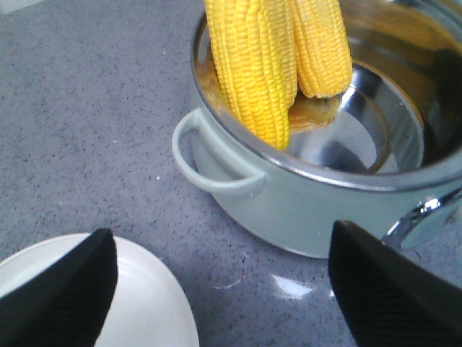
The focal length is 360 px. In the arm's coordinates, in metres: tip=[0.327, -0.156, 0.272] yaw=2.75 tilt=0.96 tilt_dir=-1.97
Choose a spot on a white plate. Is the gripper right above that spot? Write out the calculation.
White plate: pixel (155, 311)
Spot straight below the gripper: (216, 333)
Offset right in the picture ≈ -0.049 m
Offset up in the picture ≈ 0.013 m
Picture right, in the arm's axes = (cos(yaw), sin(yaw)) = (cos(2.75), sin(2.75)) = (-0.924, 0.382)
Picture up, in the arm's axes = (-sin(yaw), cos(yaw)) = (-0.382, -0.924)
Move = offset right × picture right + offset up × picture up = -0.049 × (-0.924, 0.382) + 0.013 × (-0.382, -0.924) = (0.040, -0.031) m
Goal = tip + move = (0.327, -0.156) + (0.040, -0.031) = (0.367, -0.187) m
Distance to move = √(0.040² + (-0.031)²) = 0.051 m
Lined up (within 0.02 m)? 0.051 ≥ 0.02, so no
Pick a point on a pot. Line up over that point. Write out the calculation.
Pot: pixel (289, 210)
Spot straight below the gripper: (216, 333)
Offset right in the picture ≈ 0.048 m
Offset up in the picture ≈ 0.063 m
Picture right, in the arm's axes = (cos(yaw), sin(yaw)) = (cos(2.75), sin(2.75)) = (-0.924, 0.382)
Picture up, in the arm's axes = (-sin(yaw), cos(yaw)) = (-0.382, -0.924)
Move = offset right × picture right + offset up × picture up = 0.048 × (-0.924, 0.382) + 0.063 × (-0.382, -0.924) = (-0.068, -0.040) m
Goal = tip + move = (0.327, -0.156) + (-0.068, -0.040) = (0.259, -0.196) m
Distance to move = √((-0.068)² + (-0.040)²) = 0.079 m
Already lined up (within 0.02 m)? 0.079 ≥ 0.02, so no
